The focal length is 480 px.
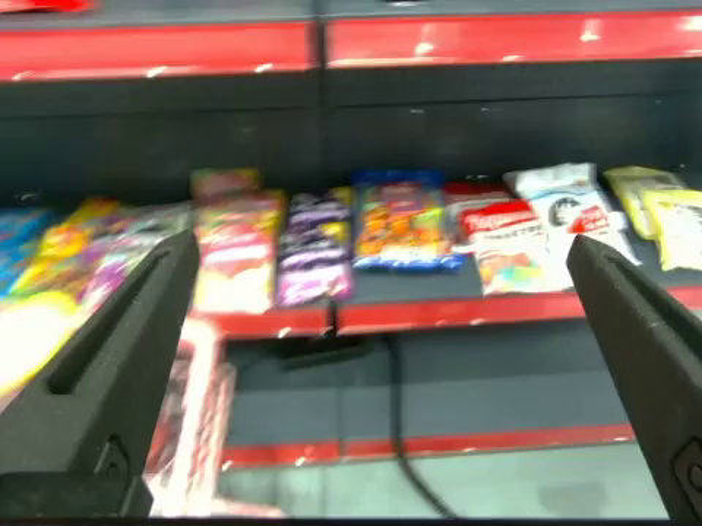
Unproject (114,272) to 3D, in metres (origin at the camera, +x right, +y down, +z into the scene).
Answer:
(-0.357, 0.014, 0.715)

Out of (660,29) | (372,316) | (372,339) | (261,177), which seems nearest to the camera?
(660,29)

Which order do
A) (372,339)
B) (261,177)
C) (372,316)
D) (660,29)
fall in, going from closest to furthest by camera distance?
(660,29) → (372,316) → (261,177) → (372,339)

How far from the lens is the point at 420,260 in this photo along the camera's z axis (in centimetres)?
72.3

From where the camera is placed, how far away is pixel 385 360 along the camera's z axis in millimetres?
1087

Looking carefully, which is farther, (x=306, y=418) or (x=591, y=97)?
(x=306, y=418)

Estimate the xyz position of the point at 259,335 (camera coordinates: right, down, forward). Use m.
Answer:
(-0.137, 0.108, 0.712)

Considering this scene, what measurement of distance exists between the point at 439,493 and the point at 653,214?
685 mm

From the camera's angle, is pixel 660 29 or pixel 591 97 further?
pixel 591 97

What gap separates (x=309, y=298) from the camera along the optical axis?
27.64 inches

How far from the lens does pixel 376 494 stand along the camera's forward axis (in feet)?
3.252

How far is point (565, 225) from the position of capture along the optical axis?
758 mm

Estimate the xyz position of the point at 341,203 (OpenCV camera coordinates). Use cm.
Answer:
(-1.6, -10.4, 83.3)

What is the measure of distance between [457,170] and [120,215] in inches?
24.37

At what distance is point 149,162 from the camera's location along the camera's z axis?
2.744 ft

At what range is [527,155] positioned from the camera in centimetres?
88.9

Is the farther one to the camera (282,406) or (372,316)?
(282,406)

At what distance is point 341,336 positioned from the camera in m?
1.085

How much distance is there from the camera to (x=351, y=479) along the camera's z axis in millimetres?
1007

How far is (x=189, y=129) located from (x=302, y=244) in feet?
0.892

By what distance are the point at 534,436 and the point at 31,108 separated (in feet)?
3.682

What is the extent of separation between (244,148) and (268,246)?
7.87 inches

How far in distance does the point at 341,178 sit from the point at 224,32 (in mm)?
505
